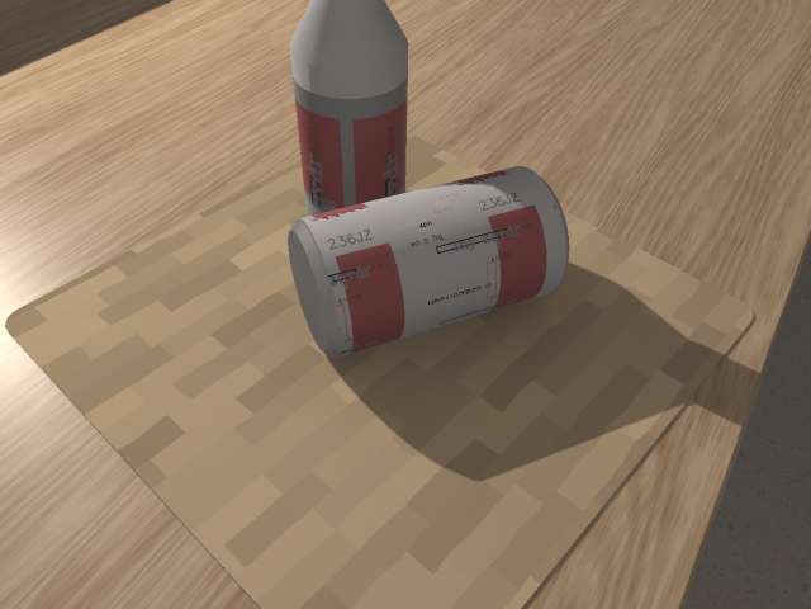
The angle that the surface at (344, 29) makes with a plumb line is 30 degrees.
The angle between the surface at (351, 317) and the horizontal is 74 degrees.
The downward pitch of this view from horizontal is 45 degrees.
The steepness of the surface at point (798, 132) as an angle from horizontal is 0 degrees.
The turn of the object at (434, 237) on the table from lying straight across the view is 23 degrees.
